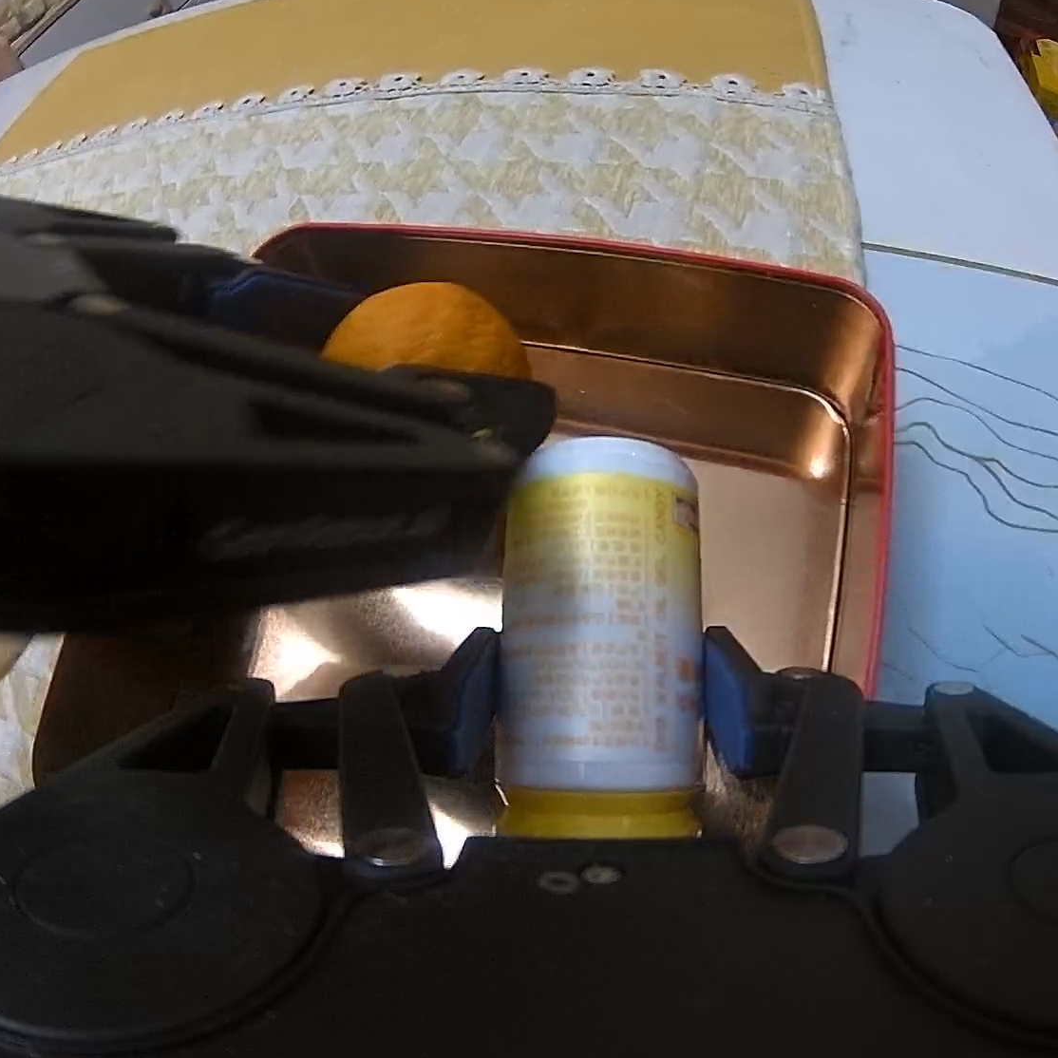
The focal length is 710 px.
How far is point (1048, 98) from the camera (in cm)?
100.7
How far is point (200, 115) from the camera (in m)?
0.347
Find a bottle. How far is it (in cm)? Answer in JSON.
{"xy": [599, 709], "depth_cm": 10.7}
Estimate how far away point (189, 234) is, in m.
0.293
